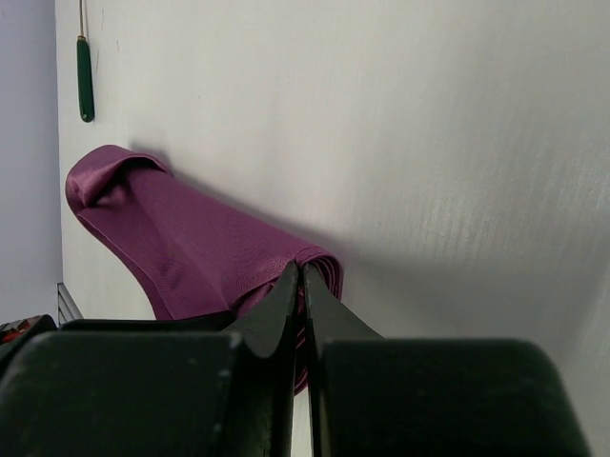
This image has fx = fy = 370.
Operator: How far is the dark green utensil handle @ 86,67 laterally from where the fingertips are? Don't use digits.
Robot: left: twenty-two centimetres
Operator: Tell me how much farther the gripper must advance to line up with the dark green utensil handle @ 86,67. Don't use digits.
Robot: twenty-seven centimetres
